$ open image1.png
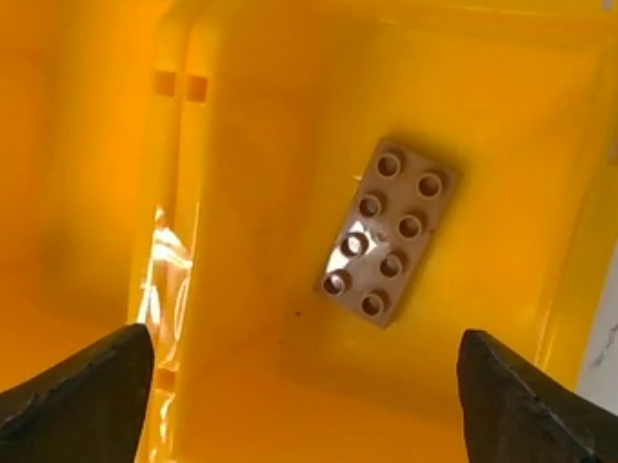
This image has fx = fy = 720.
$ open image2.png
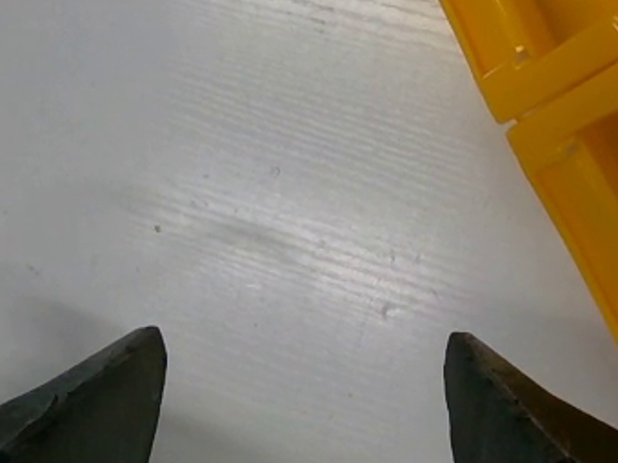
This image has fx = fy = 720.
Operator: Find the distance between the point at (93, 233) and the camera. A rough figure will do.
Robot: Approx. 327 mm.
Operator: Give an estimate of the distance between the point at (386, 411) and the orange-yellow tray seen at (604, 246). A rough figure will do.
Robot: Approx. 119 mm.
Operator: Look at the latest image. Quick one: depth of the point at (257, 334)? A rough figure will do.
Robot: Approx. 302 mm.
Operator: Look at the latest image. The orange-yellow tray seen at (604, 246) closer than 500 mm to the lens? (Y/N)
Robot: Y.
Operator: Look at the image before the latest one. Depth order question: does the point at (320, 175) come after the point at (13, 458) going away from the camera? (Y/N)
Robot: Y.
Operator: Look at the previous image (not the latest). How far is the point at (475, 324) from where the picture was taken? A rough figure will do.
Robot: Approx. 257 mm.
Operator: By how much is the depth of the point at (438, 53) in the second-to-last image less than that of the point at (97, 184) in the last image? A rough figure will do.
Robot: 73 mm.
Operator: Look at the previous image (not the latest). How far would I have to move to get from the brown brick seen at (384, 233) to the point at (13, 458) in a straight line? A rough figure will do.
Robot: Approx. 182 mm.
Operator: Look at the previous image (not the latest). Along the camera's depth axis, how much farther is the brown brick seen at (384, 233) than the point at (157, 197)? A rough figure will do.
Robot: Approx. 47 mm.
